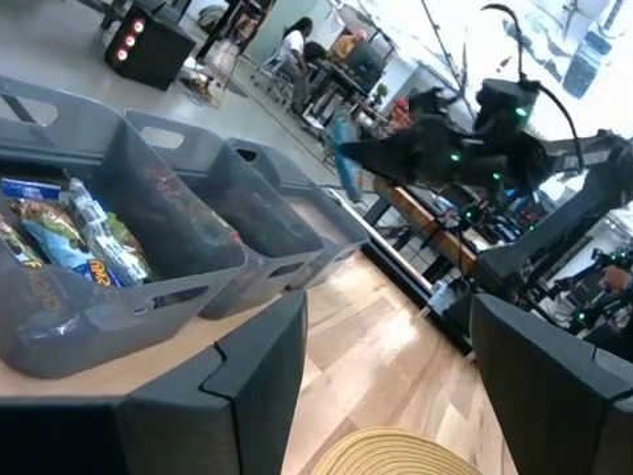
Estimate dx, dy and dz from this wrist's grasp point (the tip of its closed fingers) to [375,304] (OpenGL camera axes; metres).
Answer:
(0.070, -0.082, -0.544)

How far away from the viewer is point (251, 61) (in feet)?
14.234

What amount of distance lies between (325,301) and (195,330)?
22.1 cm

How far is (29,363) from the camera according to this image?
247 millimetres

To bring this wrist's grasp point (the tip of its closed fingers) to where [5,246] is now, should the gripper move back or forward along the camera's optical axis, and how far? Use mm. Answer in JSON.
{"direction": "forward", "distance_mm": 135}

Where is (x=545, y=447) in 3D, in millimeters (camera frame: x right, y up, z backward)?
(39, -36, -69)

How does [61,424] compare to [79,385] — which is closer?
[61,424]

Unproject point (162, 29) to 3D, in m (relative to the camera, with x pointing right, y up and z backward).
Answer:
(-1.059, 1.447, -3.086)

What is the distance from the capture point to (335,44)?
13.662ft

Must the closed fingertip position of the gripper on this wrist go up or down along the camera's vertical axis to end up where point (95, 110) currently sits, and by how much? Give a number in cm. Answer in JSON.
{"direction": "up", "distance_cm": 12.5}

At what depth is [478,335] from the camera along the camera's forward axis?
0.097 m

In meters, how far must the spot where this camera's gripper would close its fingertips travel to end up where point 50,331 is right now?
0.214

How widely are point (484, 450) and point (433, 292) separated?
1.129ft

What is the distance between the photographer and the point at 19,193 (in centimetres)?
32.4

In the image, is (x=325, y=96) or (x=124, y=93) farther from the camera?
(x=325, y=96)

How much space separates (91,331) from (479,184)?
42.5cm

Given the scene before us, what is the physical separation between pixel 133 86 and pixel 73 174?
3.115 m

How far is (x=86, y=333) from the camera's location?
25.0 cm

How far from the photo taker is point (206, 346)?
35.3 cm

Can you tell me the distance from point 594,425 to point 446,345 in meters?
0.692

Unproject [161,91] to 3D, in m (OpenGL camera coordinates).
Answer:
(-1.176, 1.118, -3.405)

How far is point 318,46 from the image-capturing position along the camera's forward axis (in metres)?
4.187

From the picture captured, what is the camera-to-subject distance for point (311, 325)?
0.482 metres

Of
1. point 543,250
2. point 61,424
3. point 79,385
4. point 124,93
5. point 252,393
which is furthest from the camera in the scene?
point 124,93

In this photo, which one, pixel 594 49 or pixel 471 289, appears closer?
pixel 471 289

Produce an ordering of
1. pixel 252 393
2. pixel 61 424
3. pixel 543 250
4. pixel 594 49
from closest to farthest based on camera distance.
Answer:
pixel 61 424
pixel 252 393
pixel 543 250
pixel 594 49

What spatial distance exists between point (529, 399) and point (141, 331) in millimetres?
266
